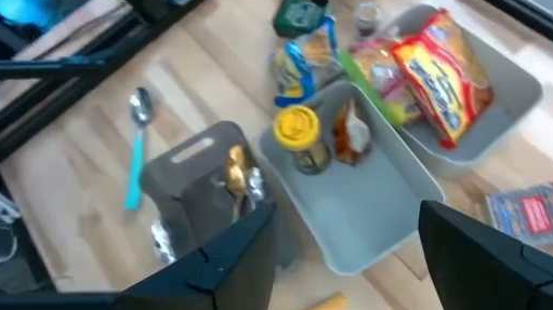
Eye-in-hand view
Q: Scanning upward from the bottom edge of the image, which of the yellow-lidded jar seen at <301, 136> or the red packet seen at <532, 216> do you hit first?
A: the red packet
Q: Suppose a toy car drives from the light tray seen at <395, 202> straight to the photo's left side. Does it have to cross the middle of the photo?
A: yes
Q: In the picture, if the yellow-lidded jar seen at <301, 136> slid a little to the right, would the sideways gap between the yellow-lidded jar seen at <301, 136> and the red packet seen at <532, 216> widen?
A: no
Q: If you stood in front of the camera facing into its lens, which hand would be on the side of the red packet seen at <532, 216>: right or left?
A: left
